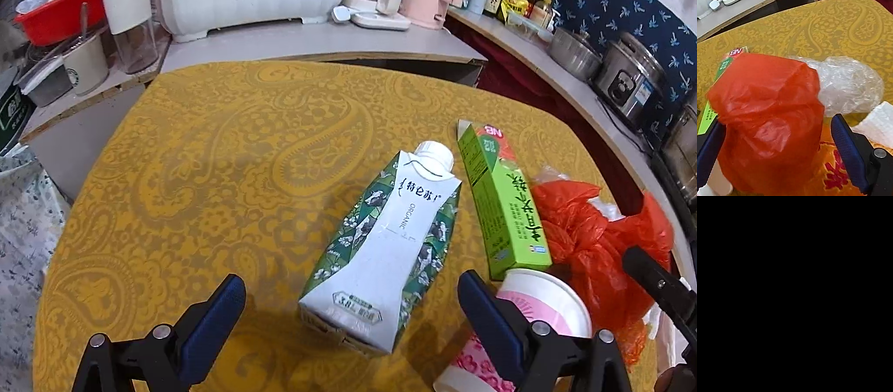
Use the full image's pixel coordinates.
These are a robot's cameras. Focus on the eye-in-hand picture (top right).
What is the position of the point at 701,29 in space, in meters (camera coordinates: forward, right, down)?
(0.488, -0.305, -0.219)

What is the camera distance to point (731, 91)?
9.3 cm

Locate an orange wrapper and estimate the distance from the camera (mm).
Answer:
(834, 189), 113 mm

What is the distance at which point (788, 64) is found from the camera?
99 millimetres

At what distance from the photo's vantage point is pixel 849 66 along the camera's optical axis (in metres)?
0.16

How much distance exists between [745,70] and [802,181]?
84 mm

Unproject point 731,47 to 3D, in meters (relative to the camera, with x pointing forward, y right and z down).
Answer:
(0.322, -0.124, -0.097)

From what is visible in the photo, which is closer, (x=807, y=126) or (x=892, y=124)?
(x=807, y=126)

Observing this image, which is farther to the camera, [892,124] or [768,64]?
[892,124]

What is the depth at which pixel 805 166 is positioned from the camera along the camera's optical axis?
0.341ft

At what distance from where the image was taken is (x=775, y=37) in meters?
0.30

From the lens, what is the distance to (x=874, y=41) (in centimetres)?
23.9

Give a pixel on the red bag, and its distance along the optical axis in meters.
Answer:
(768,115), 0.087 meters

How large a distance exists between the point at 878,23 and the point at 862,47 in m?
0.07

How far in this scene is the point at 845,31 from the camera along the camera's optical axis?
10.51 inches

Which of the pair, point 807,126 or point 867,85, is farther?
point 867,85

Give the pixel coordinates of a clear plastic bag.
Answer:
[849, 86]

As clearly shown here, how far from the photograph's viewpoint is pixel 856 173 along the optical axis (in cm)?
7.7

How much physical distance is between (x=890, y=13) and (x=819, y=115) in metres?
0.29

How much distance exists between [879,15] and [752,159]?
314 mm
